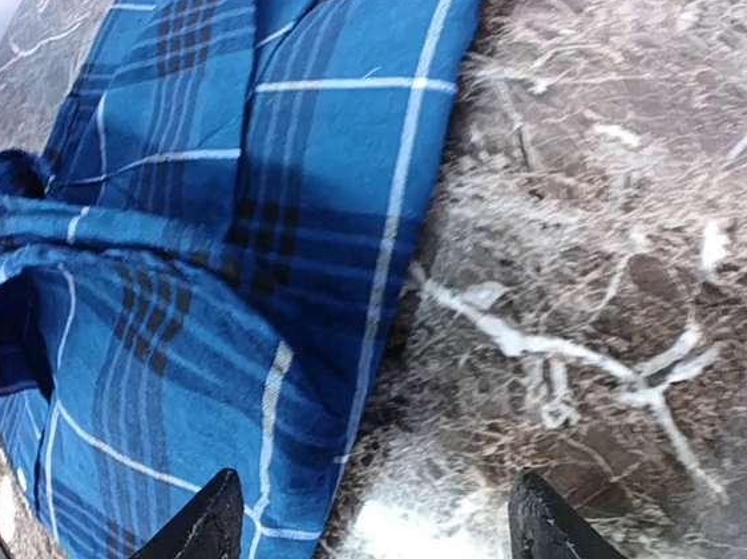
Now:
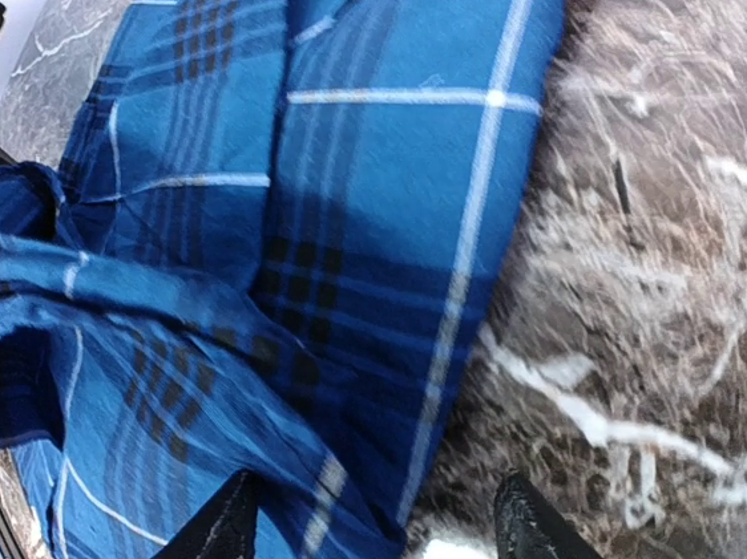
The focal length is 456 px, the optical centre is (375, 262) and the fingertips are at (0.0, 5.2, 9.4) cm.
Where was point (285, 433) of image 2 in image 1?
[246, 329]
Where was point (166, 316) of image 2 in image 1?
[154, 247]
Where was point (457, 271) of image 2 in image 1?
[390, 215]
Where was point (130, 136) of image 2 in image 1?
[116, 123]
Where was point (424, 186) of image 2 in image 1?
[364, 152]
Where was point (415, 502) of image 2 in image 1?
[364, 412]
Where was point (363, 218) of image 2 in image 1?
[316, 179]
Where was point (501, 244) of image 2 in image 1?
[424, 193]
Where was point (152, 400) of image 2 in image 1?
[139, 327]
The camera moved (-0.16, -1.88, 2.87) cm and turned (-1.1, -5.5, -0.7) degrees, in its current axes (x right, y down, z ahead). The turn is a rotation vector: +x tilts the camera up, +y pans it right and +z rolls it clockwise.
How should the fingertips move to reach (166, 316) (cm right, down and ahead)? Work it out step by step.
Match in image 1: (154, 247)
Lens distortion: significant, but it mostly cancels in the depth
Corrected for the turn = (154, 247) rotated by (1.1, 5.5, 0.7) degrees = (206, 237)
Parallax in y = 237 - 316 = -79 px
Pixels from centre = 237 - 262 = -25 px
Depth = (focal length * move down - pixels from centre * move ahead) / parallax = (456 * (-1.88) - (-25) * 2.87) / (-79) = (-857.28 - (-71.75)) / (-79) = -785.53 / (-79) = 9.9 cm
Right of the camera ≈ -4.9 cm
Down from the camera ≈ 1.3 cm
Offset = (right, down, depth) - fingertips = (-4.9, 1.3, 9.9) - (0.0, 5.2, 9.4) = (-4.9, -3.9, 0.5) cm
Is that point where the fingertips would close? no
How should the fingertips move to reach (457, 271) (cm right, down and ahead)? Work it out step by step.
Match in image 1: (390, 215)
Lens distortion: small
Corrected for the turn = (390, 215) rotated by (1.1, 5.5, 0.7) degrees = (435, 206)
Parallax in y = 206 - 271 = -65 px
Pixels from centre = 206 - 262 = -56 px
Depth = (focal length * move down - pixels from centre * move ahead) / parallax = (456 * (-1.88) - (-56) * 2.87) / (-65) = (-857.28 - (-160.72)) / (-65) = -696.56 / (-65) = 10.7 cm
Right of the camera = (x - centre x) * depth / focal length = (457 - 375) * 10.7 / 456 = 1.9 cm
Down from the camera = (y - centre y) * depth / focal length = (271 - 262) * 10.7 / 456 = 0.2 cm
Offset = (right, down, depth) - fingertips = (1.9, 0.2, 10.7) - (0.0, 5.2, 9.4) = (1.9, -5.0, 1.3) cm
Is that point where the fingertips would close? no
